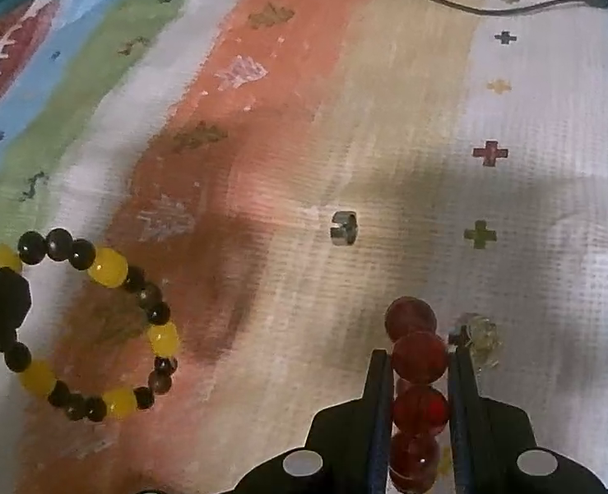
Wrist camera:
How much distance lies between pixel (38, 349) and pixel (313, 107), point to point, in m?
0.241 m
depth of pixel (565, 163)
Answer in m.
0.255 m
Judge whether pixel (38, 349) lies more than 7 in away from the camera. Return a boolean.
true
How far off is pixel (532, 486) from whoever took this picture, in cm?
6.6 cm
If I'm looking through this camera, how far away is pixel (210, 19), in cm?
41.9 cm
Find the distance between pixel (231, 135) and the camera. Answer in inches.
13.2 in
